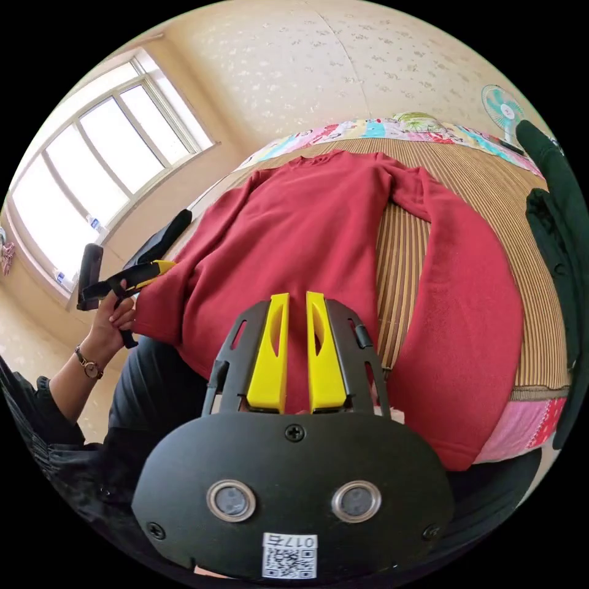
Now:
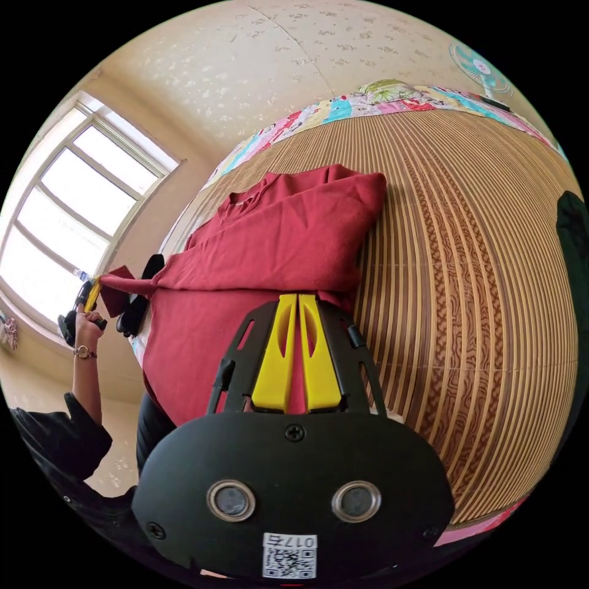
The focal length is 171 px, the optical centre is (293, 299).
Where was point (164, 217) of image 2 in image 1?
[188, 189]
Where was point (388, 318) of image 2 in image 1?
[416, 236]
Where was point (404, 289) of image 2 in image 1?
[424, 225]
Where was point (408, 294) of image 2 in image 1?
[426, 227]
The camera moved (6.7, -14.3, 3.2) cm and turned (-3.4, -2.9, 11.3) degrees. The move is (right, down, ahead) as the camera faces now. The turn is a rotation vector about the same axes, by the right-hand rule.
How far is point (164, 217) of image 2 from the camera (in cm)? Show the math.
Match in image 1: (188, 189)
Lens distortion: too large to triangulate
Depth ≈ 121.2 cm
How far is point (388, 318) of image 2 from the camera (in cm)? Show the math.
Match in image 1: (416, 236)
Lens distortion: too large to triangulate
Depth ≈ 13.9 cm
